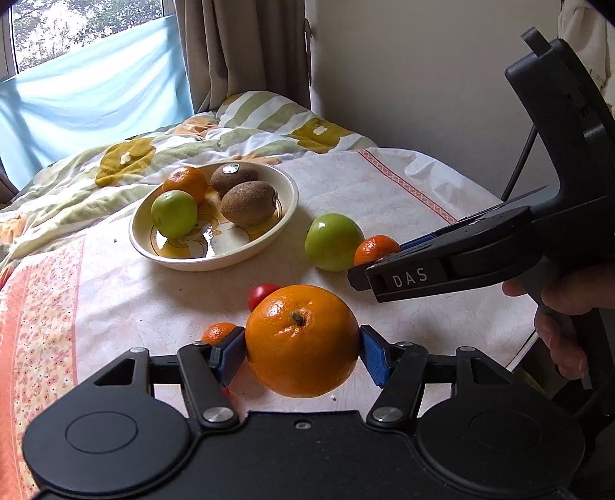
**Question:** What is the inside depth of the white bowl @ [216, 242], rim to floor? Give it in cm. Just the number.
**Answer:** 3

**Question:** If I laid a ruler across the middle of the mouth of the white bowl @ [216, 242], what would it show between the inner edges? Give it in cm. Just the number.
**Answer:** 18

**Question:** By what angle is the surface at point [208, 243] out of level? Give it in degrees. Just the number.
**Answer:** 1

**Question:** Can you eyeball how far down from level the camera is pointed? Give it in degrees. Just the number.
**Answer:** 44

